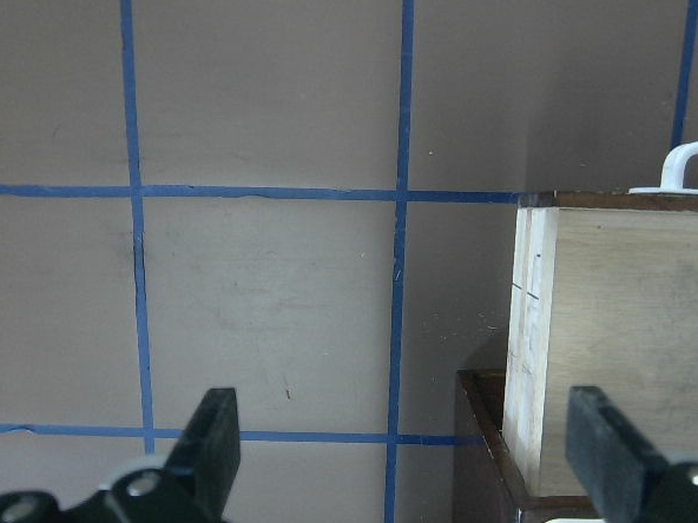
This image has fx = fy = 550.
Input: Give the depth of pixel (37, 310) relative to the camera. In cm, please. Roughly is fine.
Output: roughly 52 cm
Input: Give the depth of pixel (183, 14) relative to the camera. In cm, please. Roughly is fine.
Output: roughly 47 cm
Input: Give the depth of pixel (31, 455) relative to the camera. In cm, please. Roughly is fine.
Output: roughly 55 cm
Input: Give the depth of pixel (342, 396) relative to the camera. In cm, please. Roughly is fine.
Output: roughly 53 cm
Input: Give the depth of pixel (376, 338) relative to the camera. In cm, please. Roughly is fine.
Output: roughly 51 cm
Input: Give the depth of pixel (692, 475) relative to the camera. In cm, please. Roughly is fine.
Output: roughly 9 cm
